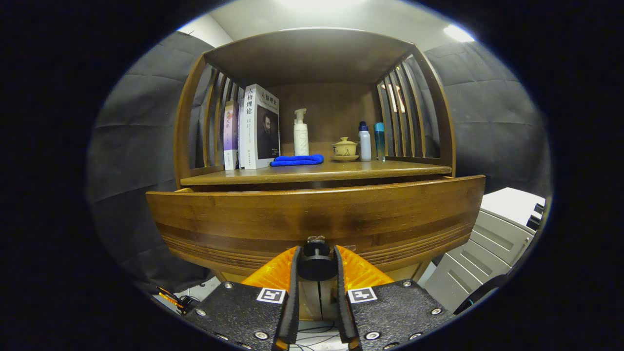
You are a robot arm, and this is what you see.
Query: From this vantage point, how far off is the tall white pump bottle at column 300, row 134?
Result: The tall white pump bottle at column 300, row 134 sits about 17.9 inches away.
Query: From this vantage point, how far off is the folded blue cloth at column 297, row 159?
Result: The folded blue cloth at column 297, row 159 sits about 17.0 inches away.
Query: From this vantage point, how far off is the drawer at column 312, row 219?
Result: The drawer at column 312, row 219 sits about 6.0 inches away.
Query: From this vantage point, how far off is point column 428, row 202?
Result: Point column 428, row 202 sits about 6.0 inches away.
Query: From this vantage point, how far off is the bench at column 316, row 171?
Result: The bench at column 316, row 171 sits about 9.6 inches away.
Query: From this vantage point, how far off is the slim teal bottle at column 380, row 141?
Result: The slim teal bottle at column 380, row 141 sits about 18.7 inches away.
